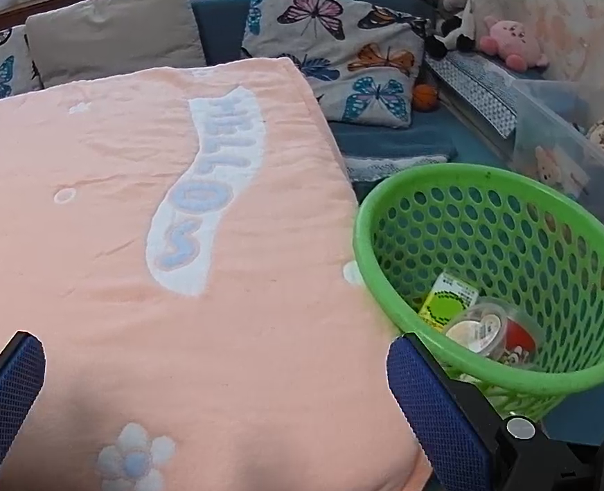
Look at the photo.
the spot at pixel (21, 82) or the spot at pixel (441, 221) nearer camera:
the spot at pixel (441, 221)
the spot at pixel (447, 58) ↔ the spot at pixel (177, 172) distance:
116.0 cm
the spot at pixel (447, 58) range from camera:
124.3 cm
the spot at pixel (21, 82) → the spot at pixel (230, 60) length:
75.3 cm
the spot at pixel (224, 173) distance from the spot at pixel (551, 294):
37.3 cm
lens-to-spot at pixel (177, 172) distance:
41.1 cm
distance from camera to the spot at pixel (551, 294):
40.8 cm
